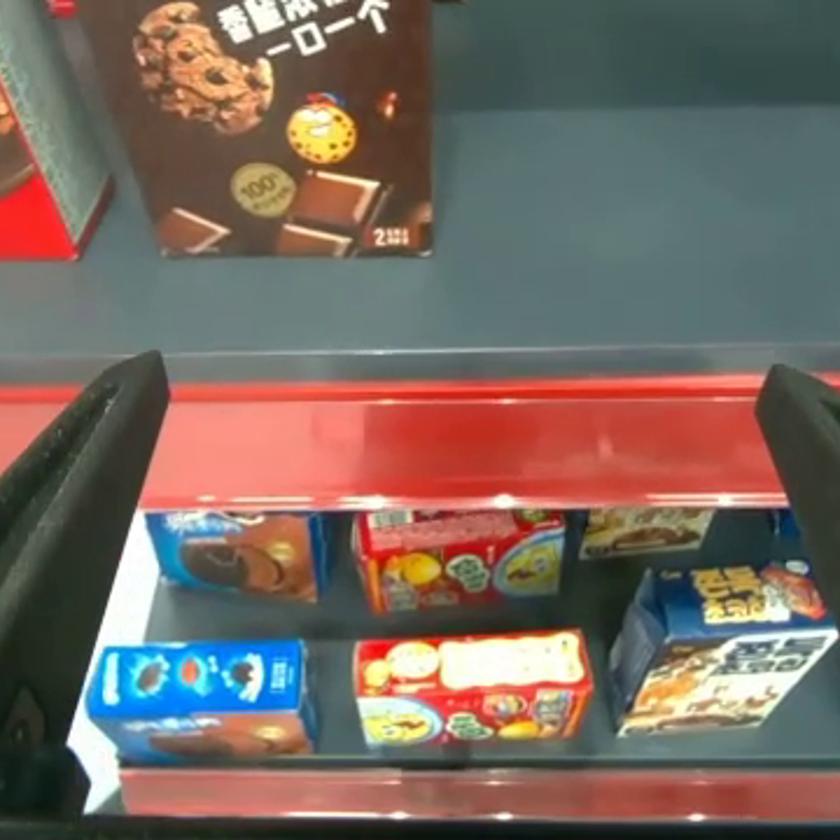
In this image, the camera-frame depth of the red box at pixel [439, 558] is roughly 52.5cm.
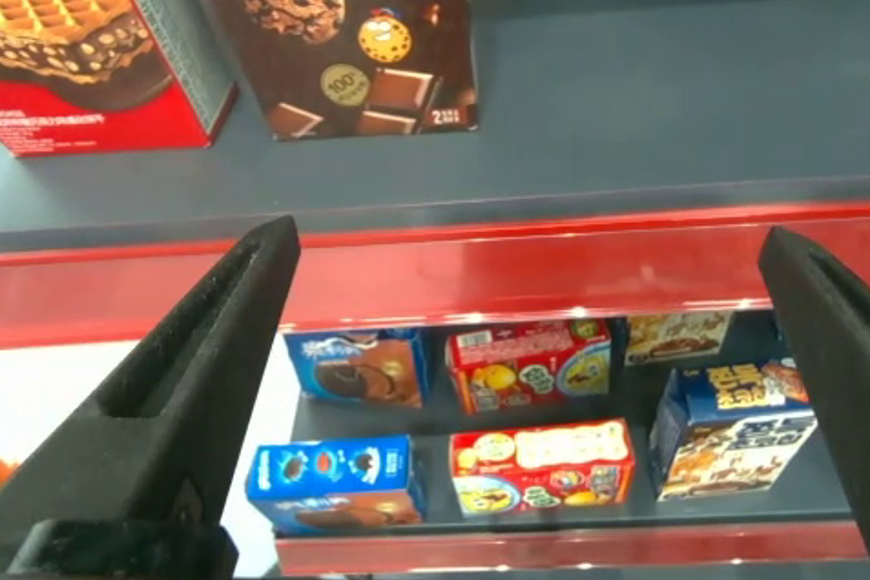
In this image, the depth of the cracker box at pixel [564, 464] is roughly 45.9cm.
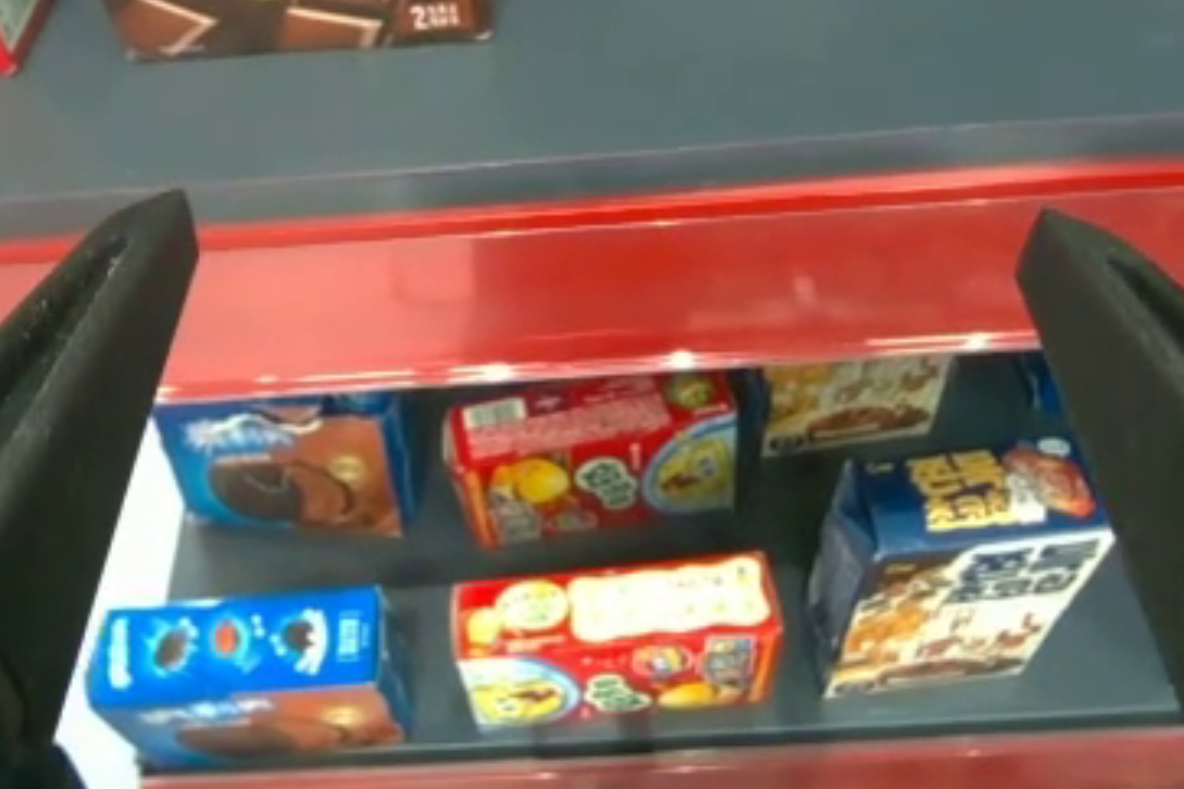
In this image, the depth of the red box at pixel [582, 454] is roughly 52.6cm.
